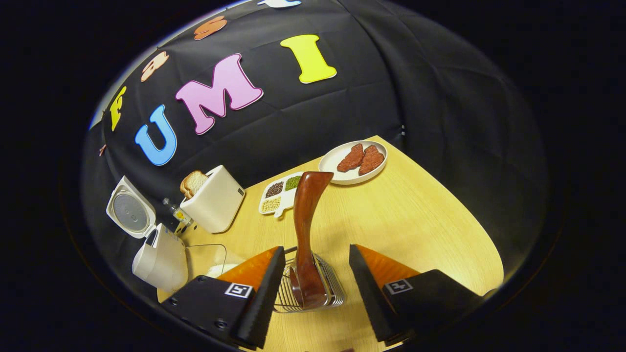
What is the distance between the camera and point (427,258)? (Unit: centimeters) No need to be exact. 15 cm
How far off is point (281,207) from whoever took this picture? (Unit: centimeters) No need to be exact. 38 cm
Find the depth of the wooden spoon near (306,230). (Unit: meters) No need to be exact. 0.15 m
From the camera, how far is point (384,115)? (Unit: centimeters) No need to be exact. 61 cm
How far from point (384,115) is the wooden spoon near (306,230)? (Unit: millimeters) 698 mm
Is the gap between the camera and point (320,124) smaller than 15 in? nope
